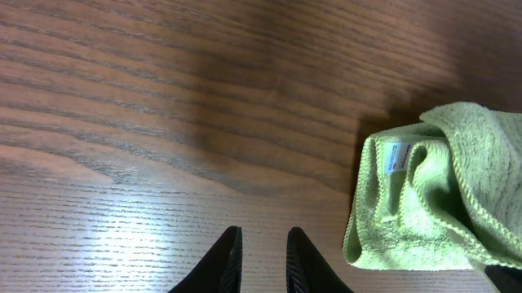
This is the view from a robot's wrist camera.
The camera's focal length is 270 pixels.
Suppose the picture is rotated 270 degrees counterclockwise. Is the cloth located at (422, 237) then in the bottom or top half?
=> bottom
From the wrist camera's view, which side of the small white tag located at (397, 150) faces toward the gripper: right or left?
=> left
